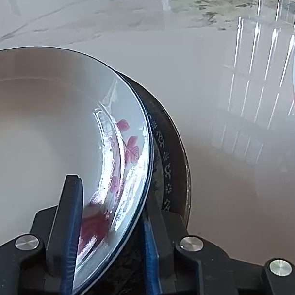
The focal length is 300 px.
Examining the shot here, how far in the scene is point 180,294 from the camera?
7.0 cm

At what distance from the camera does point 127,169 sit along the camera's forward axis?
0.126 m

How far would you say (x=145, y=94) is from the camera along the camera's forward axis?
0.168 m

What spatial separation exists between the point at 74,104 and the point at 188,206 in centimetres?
8.4

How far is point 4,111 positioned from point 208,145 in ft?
0.416

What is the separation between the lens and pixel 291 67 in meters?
0.226

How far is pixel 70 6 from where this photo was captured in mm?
326

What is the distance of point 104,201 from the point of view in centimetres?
12.8

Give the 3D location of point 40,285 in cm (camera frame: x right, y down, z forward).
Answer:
(-2.5, 3.5, 6.5)

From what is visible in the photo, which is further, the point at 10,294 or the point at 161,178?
the point at 161,178

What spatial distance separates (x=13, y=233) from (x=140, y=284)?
0.066m

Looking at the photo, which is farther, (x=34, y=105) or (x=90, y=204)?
(x=34, y=105)

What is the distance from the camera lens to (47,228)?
0.086 metres

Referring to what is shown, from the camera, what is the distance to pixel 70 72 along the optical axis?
0.162 meters

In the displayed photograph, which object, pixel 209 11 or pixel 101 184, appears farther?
pixel 209 11

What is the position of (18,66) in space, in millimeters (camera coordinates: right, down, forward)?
(-79, -49, 167)

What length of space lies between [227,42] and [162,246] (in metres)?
0.221
